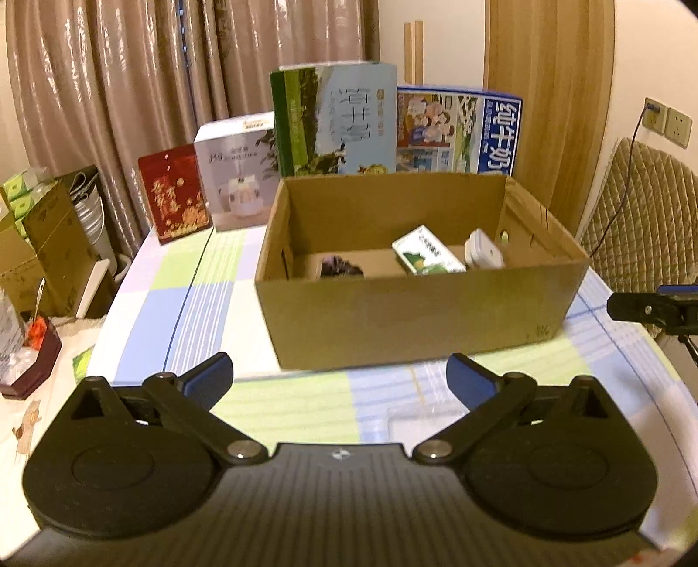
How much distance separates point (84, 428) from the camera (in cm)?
5.1

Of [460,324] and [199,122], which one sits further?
[199,122]

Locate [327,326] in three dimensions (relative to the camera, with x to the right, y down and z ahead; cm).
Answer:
(-1.3, 4.4, 28.4)

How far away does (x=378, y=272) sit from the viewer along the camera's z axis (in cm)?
44.8

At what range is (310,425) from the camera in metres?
0.285

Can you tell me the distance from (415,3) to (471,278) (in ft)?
3.169

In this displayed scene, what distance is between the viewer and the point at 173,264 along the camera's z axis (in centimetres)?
48.0

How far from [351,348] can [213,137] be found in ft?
1.223

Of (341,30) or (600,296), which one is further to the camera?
(341,30)

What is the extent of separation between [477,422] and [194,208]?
1.833 ft

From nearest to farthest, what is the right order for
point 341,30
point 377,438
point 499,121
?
point 377,438 < point 499,121 < point 341,30

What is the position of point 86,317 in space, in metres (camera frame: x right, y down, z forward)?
(-0.871, 0.139, 0.841)

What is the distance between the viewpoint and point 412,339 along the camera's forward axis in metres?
0.304

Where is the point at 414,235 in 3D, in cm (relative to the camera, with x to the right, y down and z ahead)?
(10.0, -5.7, 44.2)

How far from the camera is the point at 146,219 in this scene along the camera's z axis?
4.370 ft

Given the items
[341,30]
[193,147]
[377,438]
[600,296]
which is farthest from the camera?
[341,30]

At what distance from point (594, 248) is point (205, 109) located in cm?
148.1

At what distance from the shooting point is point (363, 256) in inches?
18.67

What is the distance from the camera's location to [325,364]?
0.323 m

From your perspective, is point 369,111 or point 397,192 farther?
point 369,111

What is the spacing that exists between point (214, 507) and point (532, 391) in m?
0.087

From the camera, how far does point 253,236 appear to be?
0.533m

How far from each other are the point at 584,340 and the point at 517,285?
0.184m
